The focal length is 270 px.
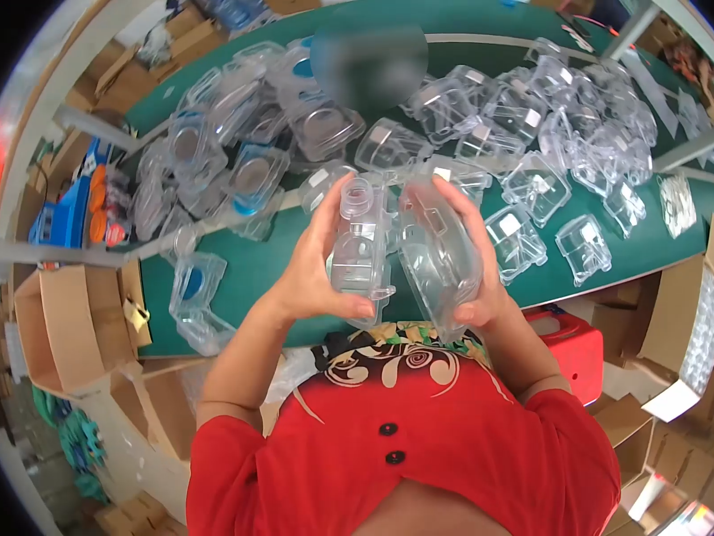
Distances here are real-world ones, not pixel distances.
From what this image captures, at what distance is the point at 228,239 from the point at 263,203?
5.99 inches

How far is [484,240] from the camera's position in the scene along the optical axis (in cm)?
21.9

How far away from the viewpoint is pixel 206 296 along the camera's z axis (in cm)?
58.8

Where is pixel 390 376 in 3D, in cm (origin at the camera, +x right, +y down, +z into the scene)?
(3.3, 11.1, 26.3)

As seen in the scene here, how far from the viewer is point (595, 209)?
46.2cm

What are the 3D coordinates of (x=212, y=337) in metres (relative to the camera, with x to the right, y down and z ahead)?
(-0.307, 0.141, 0.504)

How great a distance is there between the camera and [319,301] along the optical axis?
22.3 cm

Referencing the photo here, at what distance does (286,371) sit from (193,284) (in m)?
0.292

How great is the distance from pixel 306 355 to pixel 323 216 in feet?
1.445

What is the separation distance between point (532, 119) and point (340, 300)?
568 mm

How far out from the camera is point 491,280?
22.3cm

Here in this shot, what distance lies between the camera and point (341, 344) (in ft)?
1.366

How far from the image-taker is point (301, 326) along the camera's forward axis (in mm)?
502

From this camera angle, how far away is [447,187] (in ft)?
0.709

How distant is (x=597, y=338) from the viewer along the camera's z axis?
25.22 inches

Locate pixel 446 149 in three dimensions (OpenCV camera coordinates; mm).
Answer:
(191, -260, 534)

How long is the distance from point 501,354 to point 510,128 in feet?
1.606
